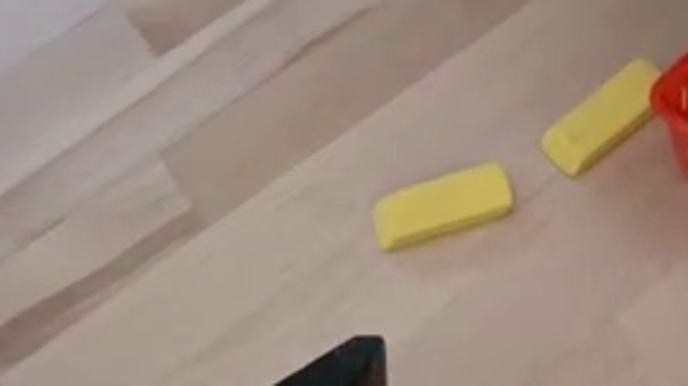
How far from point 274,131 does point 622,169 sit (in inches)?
6.22

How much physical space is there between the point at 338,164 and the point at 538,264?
101 mm

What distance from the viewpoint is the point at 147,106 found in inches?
16.32

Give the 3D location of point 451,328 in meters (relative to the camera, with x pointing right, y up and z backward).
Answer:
(0.044, -0.055, -0.332)

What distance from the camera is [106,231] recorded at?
0.39 metres

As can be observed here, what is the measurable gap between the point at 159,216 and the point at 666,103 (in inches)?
8.81

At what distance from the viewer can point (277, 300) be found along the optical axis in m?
0.36

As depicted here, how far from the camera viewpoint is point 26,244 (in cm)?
39.7

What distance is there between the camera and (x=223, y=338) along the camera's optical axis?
1.162ft

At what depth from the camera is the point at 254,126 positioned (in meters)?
0.40

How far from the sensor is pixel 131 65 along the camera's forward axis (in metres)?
0.43

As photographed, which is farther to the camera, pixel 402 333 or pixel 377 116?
pixel 377 116

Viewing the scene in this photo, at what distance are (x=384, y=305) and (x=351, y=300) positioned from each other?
14 mm

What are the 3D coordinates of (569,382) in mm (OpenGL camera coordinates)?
(88, -74, -311)

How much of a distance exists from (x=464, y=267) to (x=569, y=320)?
0.05 meters

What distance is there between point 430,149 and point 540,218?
59 mm

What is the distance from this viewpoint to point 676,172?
1.101 feet

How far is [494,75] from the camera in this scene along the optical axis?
0.38 m

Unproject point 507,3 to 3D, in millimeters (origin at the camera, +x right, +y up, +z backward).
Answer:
(79, 90, -392)

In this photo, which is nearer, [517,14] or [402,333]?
[402,333]
